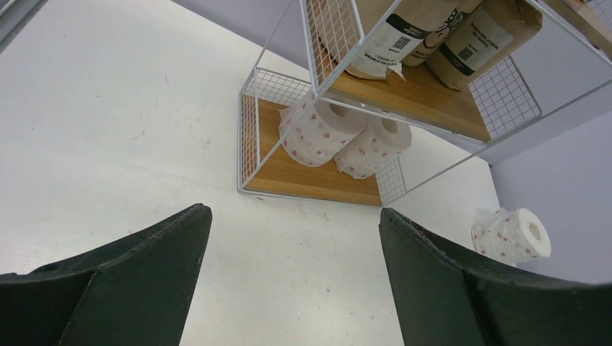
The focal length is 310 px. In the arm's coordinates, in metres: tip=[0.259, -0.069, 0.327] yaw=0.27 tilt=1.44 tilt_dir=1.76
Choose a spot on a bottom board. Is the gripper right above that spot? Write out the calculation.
Bottom board: pixel (286, 178)
Spot straight below the gripper: (174, 302)
Error right in the picture ≈ 0.138 m
Error up in the picture ≈ 0.211 m
Picture right, in the arm's axes = (cos(yaw), sin(yaw)) = (cos(0.27), sin(0.27)) = (0.964, 0.267)
Picture up, in the arm's axes = (-sin(yaw), cos(yaw)) = (-0.267, 0.964)
Move = error right × picture right + error up × picture up = 0.138 × (0.964, 0.267) + 0.211 × (-0.267, 0.964) = (0.077, 0.240) m
New position = tip + move = (0.259, -0.069) + (0.077, 0.240) = (0.336, 0.171) m
Length of the move = √(0.077² + 0.240²) = 0.252 m
Lined up (within 0.02 m)? 0.252 ≥ 0.02, so no
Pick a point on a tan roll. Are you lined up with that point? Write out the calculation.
Tan roll: pixel (502, 24)
Spot straight below the gripper: (174, 302)
Error right in the picture ≈ 0.260 m
Error up in the picture ≈ 0.294 m
Picture right, in the arm's axes = (cos(yaw), sin(yaw)) = (cos(0.27), sin(0.27)) = (0.964, 0.267)
Picture up, in the arm's axes = (-sin(yaw), cos(yaw)) = (-0.267, 0.964)
Move = error right × picture right + error up × picture up = 0.260 × (0.964, 0.267) + 0.294 × (-0.267, 0.964) = (0.172, 0.353) m
New position = tip + move = (0.259, -0.069) + (0.172, 0.353) = (0.431, 0.284) m
Length of the move = √(0.172² + 0.353²) = 0.393 m
Lined up (within 0.02 m)? 0.393 ≥ 0.02, so no
